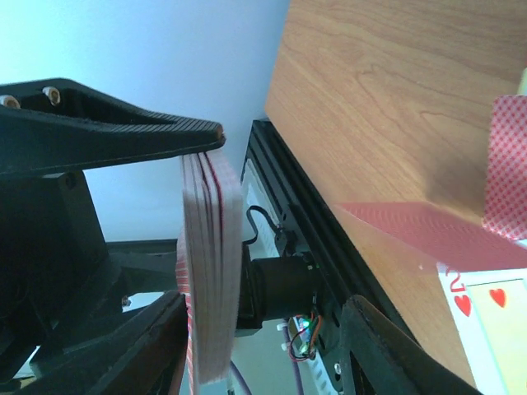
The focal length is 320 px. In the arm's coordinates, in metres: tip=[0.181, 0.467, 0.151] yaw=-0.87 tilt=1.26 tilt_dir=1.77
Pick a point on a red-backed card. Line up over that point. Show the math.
Red-backed card: pixel (506, 192)
Spot straight below the gripper: (267, 311)
Gap right in the picture ≈ -0.017 m (measured parallel to the ground, though from here the point appears right of the landing spot)
Gap up in the picture ≈ 0.038 m
Picture right, in the arm's axes = (cos(yaw), sin(yaw)) = (cos(-0.87), sin(-0.87)) = (0.645, -0.764)
Picture up, in the arm's axes = (-sin(yaw), cos(yaw)) = (0.764, 0.645)
Move = gap right × picture right + gap up × picture up = -0.017 × (0.645, -0.764) + 0.038 × (0.764, 0.645) = (0.018, 0.037) m
Goal = tip + move = (0.181, 0.467) + (0.018, 0.037) = (0.199, 0.504) m
Distance to move = √(0.018² + 0.037²) = 0.041 m
Lined up before the move (within 0.02 m)? 0.041 ≥ 0.02, so no
